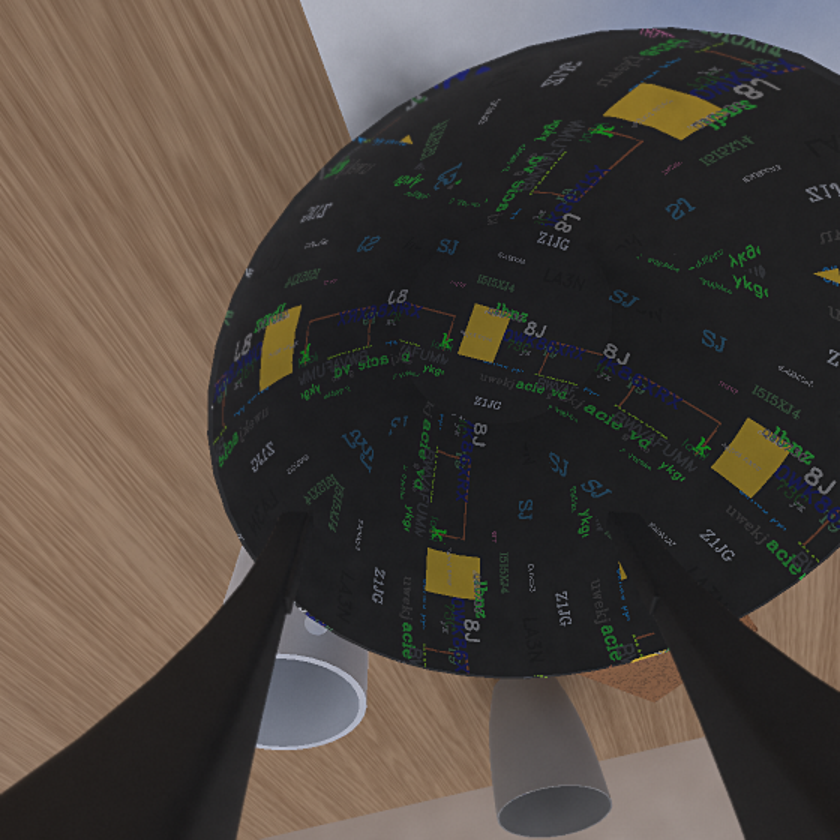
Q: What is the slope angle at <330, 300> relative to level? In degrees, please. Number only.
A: 57
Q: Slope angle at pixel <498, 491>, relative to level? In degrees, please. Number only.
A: 53
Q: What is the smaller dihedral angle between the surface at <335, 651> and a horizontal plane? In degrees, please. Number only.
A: 90
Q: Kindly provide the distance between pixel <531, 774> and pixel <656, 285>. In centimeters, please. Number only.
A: 26.8
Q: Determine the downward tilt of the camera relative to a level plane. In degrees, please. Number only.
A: 58
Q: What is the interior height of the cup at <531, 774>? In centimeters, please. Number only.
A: 6.9
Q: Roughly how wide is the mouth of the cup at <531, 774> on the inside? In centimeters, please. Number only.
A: 6.5
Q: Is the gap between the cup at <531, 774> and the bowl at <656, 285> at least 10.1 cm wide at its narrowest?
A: yes
